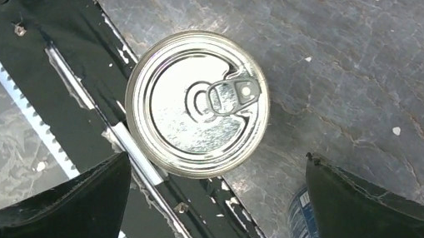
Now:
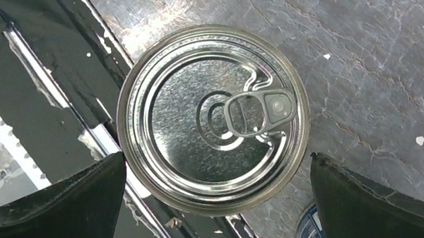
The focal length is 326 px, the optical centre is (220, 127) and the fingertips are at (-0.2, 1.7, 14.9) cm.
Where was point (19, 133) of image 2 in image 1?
[55, 131]
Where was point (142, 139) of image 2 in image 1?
[144, 120]
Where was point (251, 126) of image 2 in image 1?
[226, 107]
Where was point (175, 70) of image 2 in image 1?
[168, 66]
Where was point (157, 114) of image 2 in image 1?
[156, 101]
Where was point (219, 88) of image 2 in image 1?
[201, 79]
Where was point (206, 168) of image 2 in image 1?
[193, 141]
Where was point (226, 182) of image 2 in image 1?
[209, 152]
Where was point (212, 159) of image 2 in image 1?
[198, 134]
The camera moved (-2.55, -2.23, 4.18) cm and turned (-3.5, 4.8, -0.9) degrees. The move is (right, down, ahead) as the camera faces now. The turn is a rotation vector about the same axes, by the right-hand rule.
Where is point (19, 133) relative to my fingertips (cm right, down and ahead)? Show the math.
In image 1: (55, 131)
Lens distortion: small
With the camera's turn undone = (55, 131) rotated by (3.5, -4.8, 0.9) degrees = (19, 108)
Shift in y = 108 − 133 = -25 px
Pixels from centre = 108 − 127 = -19 px
Depth = (focal length × move down − pixels from centre × move ahead) ÷ shift = (326 × (-2.23) − (-19) × 4.18) ÷ (-25) = (-726.98 − (-79.42)) ÷ (-25) = -647.56 ÷ (-25) = 25.9 cm
Right of the camera = (x − centre x) × depth ÷ focal length = (19 − 220) × 25.9 ÷ 326 = -16.0 cm
Down from the camera = (y − centre y) × depth ÷ focal length = (133 − 127) × 25.9 ÷ 326 = 0.5 cm
From the fingertips = (right, down, depth) − fingertips = (-16.0, 0.5, 25.9) − (-0.2, 1.7, 14.9) = (-15.8, -1.2, 11.0) cm
Between the fingers? no
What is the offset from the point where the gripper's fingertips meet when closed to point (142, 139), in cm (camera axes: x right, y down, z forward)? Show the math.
In image 1: (144, 120)
Lens distortion: small
With the camera's turn undone = (144, 120) rotated by (3.5, -4.8, 0.9) degrees = (115, 98)
Shift in y = 98 − 139 = -41 px
Pixels from centre = 98 − 127 = -29 px
Depth = (focal length × move down − pixels from centre × move ahead) ÷ shift = (326 × (-2.23) − (-29) × 4.18) ÷ (-41) = (-726.98 − (-121.22)) ÷ (-41) = -605.76 ÷ (-41) = 14.8 cm
Right of the camera = (x − centre x) × depth ÷ focal length = (142 − 220) × 14.8 ÷ 326 = -3.5 cm
Down from the camera = (y − centre y) × depth ÷ focal length = (139 − 127) × 14.8 ÷ 326 = 0.5 cm
From the fingertips = (right, down, depth) − fingertips = (-3.5, 0.5, 14.8) − (-0.2, 1.7, 14.9) = (-3.3, -1.2, -0.1) cm
Between the fingers? maybe
